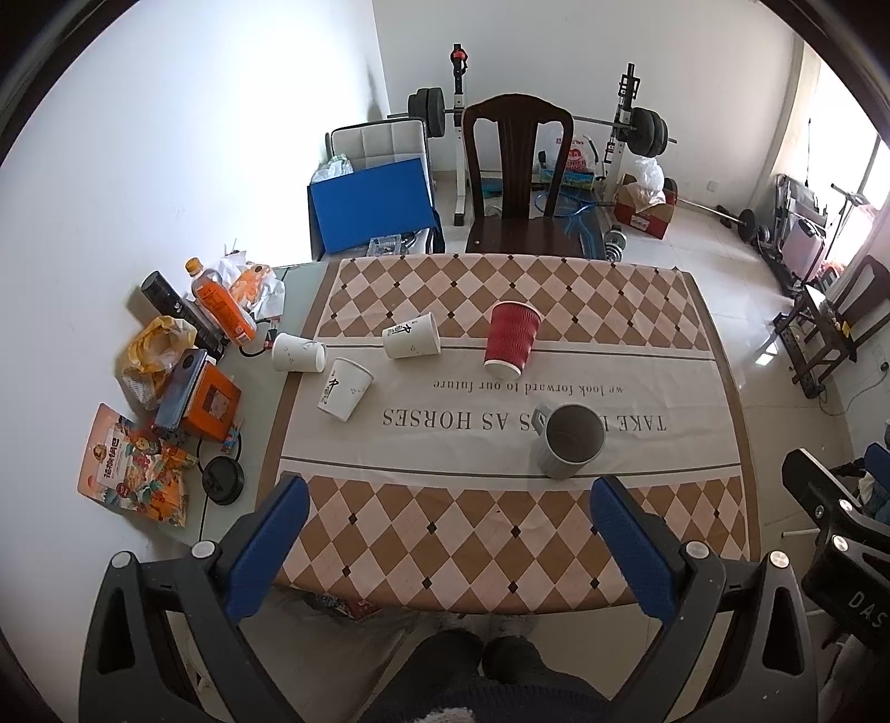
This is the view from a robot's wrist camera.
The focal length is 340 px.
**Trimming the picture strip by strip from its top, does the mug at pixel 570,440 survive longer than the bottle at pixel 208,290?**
Yes

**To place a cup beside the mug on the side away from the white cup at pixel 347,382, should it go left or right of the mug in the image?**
Right

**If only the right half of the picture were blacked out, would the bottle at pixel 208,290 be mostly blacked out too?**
No

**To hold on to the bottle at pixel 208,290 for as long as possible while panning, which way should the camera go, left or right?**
Left

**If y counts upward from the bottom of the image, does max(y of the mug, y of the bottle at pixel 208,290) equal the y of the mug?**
No

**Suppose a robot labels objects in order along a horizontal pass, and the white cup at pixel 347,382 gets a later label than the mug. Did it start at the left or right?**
Right

